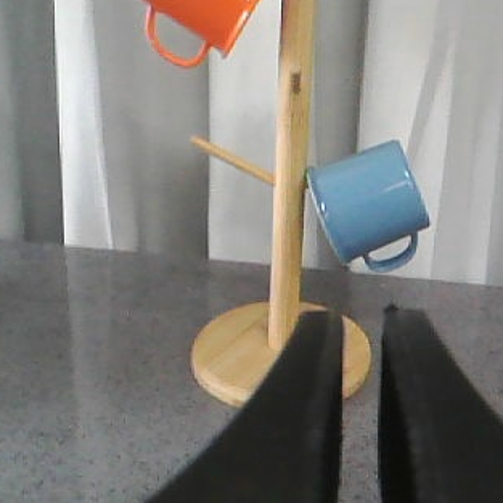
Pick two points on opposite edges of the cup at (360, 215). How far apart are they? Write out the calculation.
True size ≈ 6.8 cm
Opposite edges: (323, 228), (419, 195)
Size in the image = √((419 − 323)² + (228 − 195)²) = 102 px
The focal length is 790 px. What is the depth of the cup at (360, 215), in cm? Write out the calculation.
Depth = focal length × true size ÷ size in the image = 790 × 6.8 ÷ 102 = 52.7 cm
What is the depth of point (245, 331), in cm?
60.0
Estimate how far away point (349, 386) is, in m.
0.551
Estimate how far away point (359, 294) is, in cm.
68.9
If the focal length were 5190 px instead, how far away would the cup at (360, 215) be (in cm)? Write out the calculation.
Depth = focal length × true size ÷ size in the image = 5190 × 6.8 ÷ 102 = 346.0 cm
